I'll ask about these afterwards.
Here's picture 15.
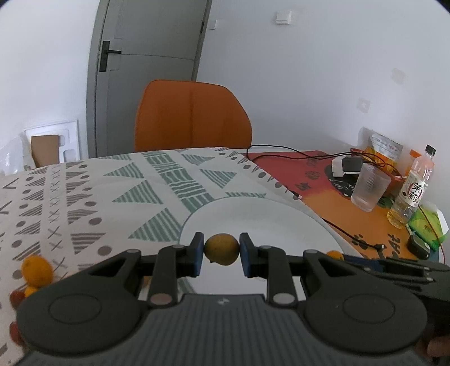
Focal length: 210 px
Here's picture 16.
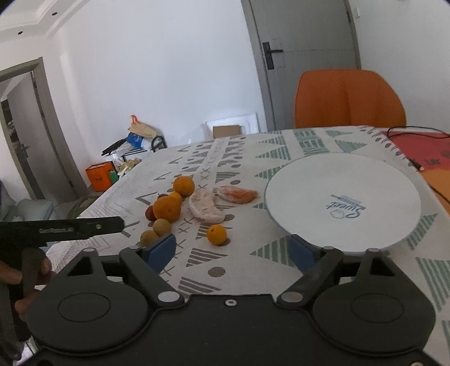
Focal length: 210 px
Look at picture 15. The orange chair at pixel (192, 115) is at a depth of 772 millimeters.
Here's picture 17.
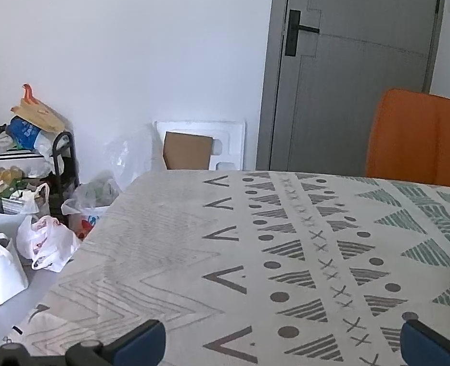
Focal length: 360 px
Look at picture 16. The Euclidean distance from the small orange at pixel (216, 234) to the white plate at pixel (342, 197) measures 183 millimeters.
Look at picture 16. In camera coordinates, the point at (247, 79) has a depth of 1584 millimeters.
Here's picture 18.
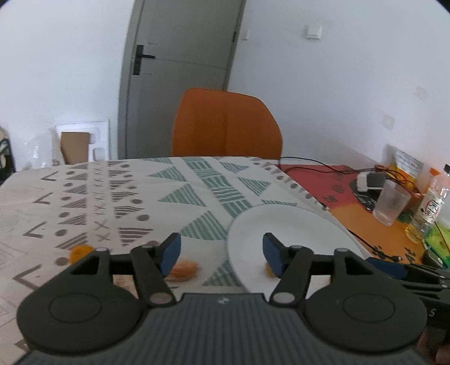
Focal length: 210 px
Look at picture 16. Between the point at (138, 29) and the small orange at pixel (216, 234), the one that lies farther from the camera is the point at (138, 29).
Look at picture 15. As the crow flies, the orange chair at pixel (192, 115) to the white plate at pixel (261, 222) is 604 millimeters.
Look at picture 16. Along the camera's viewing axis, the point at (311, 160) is 317 millimeters out.
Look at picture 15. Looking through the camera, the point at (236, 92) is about 1251 millimeters away.
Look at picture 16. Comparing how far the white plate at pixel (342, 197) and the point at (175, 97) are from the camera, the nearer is the white plate at pixel (342, 197).
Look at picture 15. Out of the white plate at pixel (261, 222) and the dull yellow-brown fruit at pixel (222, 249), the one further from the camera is the white plate.
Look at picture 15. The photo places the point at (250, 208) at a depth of 303 millimeters.
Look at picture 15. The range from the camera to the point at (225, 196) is 370 millimeters.
